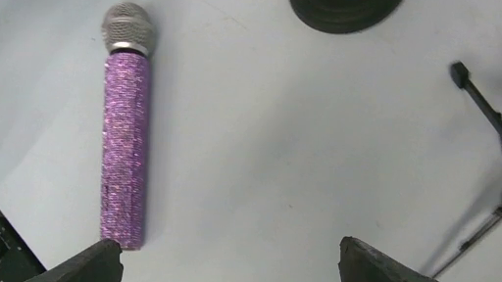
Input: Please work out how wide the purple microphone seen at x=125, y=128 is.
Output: 41 millimeters
